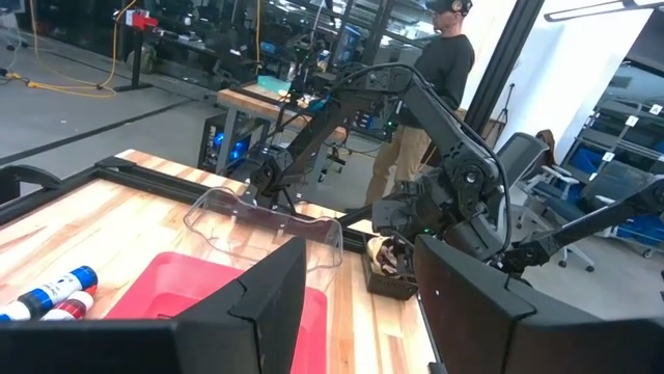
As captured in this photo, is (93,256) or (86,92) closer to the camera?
(93,256)

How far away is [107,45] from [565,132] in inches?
248.54

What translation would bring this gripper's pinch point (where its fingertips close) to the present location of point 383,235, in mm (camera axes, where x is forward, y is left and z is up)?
(458, -73, -57)

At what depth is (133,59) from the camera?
4.813 metres

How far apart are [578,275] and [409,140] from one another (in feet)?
8.996

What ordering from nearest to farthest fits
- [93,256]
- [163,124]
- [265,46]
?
[93,256] → [163,124] → [265,46]

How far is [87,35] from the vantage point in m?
4.755

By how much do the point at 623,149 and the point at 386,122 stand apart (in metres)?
3.856

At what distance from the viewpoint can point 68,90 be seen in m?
3.848

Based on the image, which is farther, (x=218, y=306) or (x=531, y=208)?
(x=531, y=208)

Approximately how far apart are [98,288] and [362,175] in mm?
3562

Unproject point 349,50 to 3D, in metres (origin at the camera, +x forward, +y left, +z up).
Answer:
(3.155, -0.139, 1.315)

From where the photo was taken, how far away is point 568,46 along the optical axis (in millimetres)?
3745

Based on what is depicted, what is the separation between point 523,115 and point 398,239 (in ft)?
14.546

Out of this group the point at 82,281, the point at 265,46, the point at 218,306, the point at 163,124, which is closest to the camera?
the point at 218,306

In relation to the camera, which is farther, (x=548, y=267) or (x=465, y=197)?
(x=548, y=267)

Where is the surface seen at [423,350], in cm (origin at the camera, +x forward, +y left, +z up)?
(56.7, -15.2, -27.2)

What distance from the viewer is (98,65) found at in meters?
4.946

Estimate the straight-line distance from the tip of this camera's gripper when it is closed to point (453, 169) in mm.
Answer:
420

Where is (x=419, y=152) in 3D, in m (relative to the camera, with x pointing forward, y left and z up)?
(2.042, -0.518, 0.231)

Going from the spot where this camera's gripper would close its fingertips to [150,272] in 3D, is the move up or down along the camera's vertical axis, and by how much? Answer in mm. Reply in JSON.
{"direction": "down", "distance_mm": 94}

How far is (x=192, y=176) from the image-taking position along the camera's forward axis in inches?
34.54

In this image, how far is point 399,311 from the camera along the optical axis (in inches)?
25.33

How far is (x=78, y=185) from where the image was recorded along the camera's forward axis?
2.230ft

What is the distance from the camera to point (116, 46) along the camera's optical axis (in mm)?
4796

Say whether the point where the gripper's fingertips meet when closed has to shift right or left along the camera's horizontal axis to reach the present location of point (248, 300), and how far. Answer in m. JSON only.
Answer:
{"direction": "left", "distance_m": 0.026}

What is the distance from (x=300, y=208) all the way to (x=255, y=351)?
85.0cm
